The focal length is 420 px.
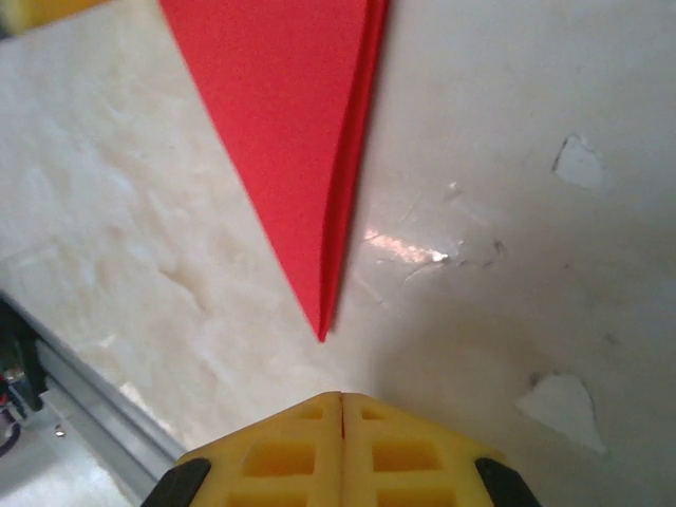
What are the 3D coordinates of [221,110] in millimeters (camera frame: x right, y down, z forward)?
(-28, -35, 98)

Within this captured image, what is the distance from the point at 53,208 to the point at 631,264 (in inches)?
8.37

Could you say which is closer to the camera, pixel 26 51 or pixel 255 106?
pixel 255 106

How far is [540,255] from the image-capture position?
6.8 centimetres

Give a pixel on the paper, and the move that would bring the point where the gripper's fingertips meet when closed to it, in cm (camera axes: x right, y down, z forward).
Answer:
(285,127), offset (-1.2, -6.3, -0.7)

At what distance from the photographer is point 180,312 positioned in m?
0.143

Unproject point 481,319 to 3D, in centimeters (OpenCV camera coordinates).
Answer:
(2.7, 1.2, 7.8)

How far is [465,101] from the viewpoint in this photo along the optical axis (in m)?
0.068

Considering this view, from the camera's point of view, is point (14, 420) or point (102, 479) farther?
point (14, 420)

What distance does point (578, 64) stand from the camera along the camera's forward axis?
0.058m

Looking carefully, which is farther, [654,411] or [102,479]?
[102,479]

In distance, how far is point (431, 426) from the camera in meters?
0.075

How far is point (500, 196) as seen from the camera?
0.227 ft

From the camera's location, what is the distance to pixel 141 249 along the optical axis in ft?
0.483

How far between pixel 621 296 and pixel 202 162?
100 millimetres

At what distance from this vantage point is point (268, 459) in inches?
2.84

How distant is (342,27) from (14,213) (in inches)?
8.90

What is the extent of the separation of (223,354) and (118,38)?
100 mm
